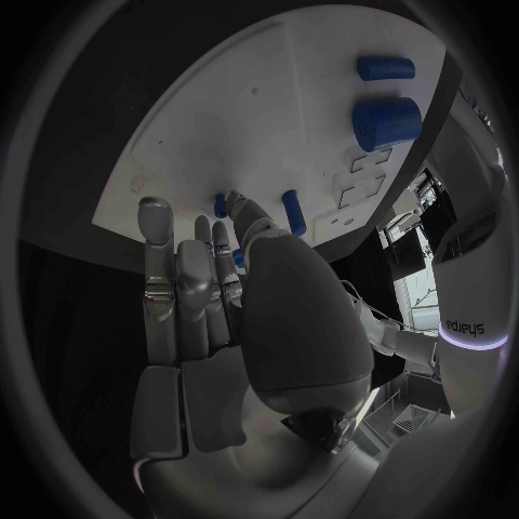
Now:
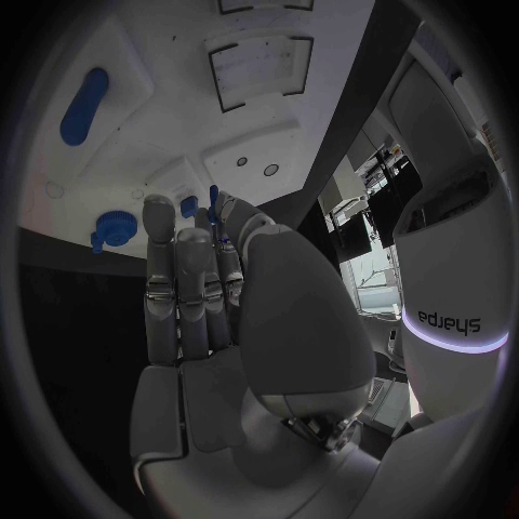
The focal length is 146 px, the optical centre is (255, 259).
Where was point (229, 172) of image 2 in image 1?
[325, 224]
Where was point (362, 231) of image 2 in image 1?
[416, 247]
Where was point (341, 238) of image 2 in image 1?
[395, 255]
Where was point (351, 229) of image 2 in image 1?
[405, 245]
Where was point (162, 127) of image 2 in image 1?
[302, 207]
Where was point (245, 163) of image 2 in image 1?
[335, 220]
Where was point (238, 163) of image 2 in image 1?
[331, 220]
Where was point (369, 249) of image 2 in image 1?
[423, 265]
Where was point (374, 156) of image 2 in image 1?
[423, 172]
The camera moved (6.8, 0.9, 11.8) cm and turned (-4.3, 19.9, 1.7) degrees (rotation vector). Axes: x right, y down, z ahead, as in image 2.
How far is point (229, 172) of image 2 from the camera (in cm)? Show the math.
Same point in image 1: (325, 224)
Lens distortion: too large to triangulate
Estimated depth ≈ 16.6 cm
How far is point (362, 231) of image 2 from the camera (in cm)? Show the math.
Same point in image 1: (416, 247)
Lens distortion: too large to triangulate
Estimated depth ≈ 126.8 cm
